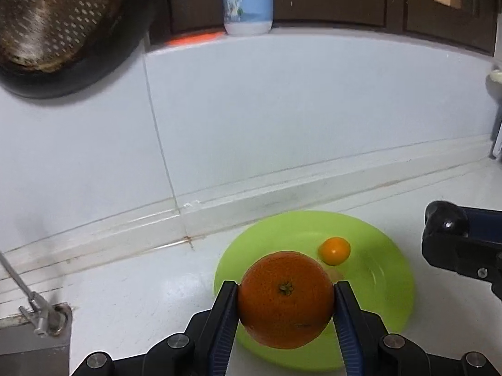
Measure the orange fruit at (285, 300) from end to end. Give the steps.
True span ~ 3.6 cm
Opposite edges: (237, 300), (333, 300)
Span in the image = 333 - 237 = 96 px
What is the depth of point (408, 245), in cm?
35.9
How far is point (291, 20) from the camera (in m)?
0.327
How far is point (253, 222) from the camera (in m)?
0.403
